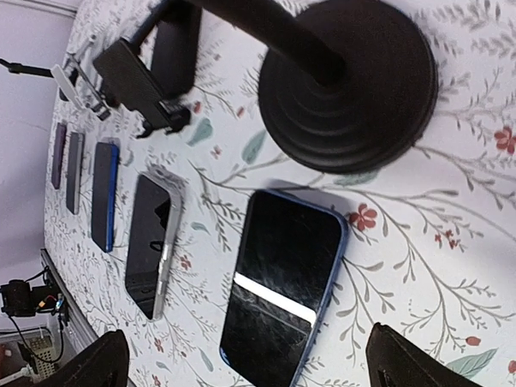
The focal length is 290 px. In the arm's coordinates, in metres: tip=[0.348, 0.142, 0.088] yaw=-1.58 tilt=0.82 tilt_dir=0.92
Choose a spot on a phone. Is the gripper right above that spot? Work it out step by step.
Phone: at (294, 239)
Going straight down, the gripper lands at: (343, 288)
Gap right in the image ~ -0.027 m
Gap up in the image ~ 0.029 m
Image right, in the arm's axes = (cos(yaw), sin(yaw)) = (cos(-1.58), sin(-1.58)) = (-0.009, -1.000)
Image up, in the arm's axes = (-sin(yaw), cos(yaw)) = (1.000, -0.009)
Move = gap right * image right + gap up * image up = -0.027 * (-0.009, -1.000) + 0.029 * (1.000, -0.009) = (0.029, 0.027) m
New position = tip + move = (0.348, 0.142) + (0.029, 0.027) = (0.377, 0.169) m
Distance to move = sqrt(0.029**2 + 0.027**2) = 0.040 m
Lined up (within 0.02 m)? 0.040 >= 0.02, so no
